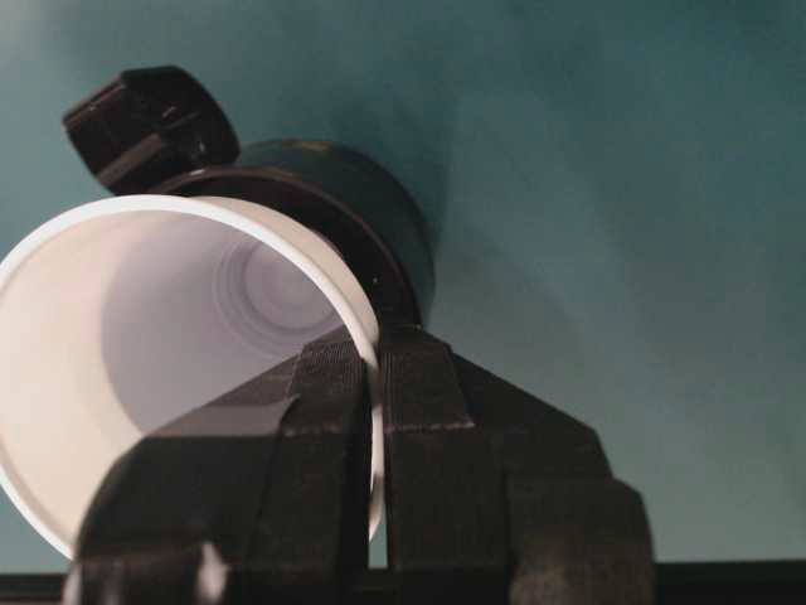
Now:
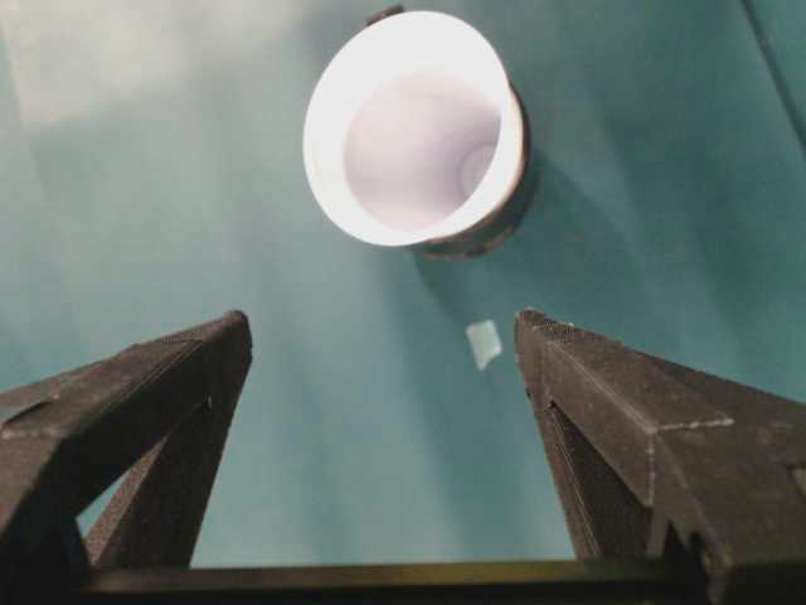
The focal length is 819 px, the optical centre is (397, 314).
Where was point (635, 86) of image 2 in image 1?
[628, 117]
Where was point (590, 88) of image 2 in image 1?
[554, 125]
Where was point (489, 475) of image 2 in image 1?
out of view
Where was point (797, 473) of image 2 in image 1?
on the gripper
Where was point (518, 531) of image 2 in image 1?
out of view
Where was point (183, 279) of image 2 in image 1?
out of view
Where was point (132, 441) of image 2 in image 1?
on the gripper
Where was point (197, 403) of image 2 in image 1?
on the gripper
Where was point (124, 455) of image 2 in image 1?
on the gripper
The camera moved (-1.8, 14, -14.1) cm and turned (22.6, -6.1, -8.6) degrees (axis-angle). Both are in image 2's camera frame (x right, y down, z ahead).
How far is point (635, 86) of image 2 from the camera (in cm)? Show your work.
Same point in image 1: (628, 117)
Lens distortion: small
Corrected for the turn = (628, 117) rotated by (-22.6, 6.1, 8.6) degrees = (727, 488)
Shift in y = 488 - 86 = 402 px
Pixels from centre = 488 - 314 = 174 px
Depth = (focal length × move down - pixels from centre × move ahead) / shift = (819 × 14 - 174 × (-14.1)) / 402 = (11466 - (-2453.4)) / 402 = 13919.4 / 402 = 34.6 cm
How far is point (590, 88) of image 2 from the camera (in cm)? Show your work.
Same point in image 1: (554, 125)
Lens distortion: small
Corrected for the turn = (554, 125) rotated by (-22.6, 6.1, 8.6) degrees = (649, 484)
Shift in y = 484 - 88 = 396 px
Pixels from centre = 484 - 314 = 170 px
Depth = (focal length × move down - pixels from centre × move ahead) / shift = (819 × 14 - 170 × (-14.1)) / 396 = (11466 - (-2397)) / 396 = 13863 / 396 = 35.0 cm
